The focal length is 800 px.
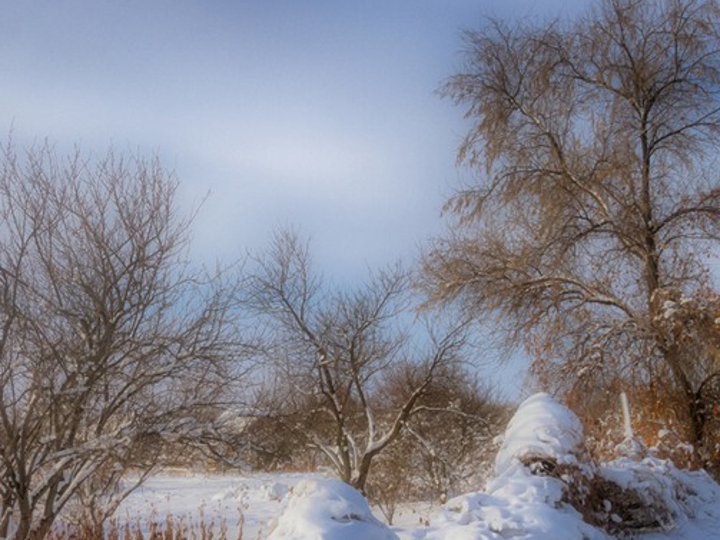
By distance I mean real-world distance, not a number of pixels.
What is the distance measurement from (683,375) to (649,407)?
0.83m

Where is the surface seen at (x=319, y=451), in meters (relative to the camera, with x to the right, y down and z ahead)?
(-0.83, 3.64, 15.94)

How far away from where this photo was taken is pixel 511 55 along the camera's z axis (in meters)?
16.9

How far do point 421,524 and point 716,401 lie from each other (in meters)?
7.57

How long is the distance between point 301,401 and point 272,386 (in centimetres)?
135

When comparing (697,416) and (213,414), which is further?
(697,416)

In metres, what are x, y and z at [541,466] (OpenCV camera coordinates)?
(2.20, 2.42, 10.10)

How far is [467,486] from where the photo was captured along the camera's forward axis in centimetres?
1510

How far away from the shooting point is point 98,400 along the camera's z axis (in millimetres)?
7463

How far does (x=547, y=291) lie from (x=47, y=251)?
35.4 ft

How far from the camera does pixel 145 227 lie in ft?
25.7

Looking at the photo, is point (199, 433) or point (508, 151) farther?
point (508, 151)

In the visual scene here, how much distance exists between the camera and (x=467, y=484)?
49.8 ft

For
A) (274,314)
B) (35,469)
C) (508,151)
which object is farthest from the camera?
(508,151)

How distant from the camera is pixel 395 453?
16369mm

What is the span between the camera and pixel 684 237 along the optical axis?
53.0 feet

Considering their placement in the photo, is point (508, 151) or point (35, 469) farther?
point (508, 151)

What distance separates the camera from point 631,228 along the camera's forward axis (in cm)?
1598

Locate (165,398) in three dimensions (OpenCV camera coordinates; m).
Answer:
(-1.96, 1.29, 7.82)

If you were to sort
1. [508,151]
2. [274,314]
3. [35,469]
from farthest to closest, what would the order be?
[508,151] → [274,314] → [35,469]

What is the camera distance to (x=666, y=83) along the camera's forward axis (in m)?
16.1

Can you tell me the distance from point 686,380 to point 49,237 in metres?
12.1

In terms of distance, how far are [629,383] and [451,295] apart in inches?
141
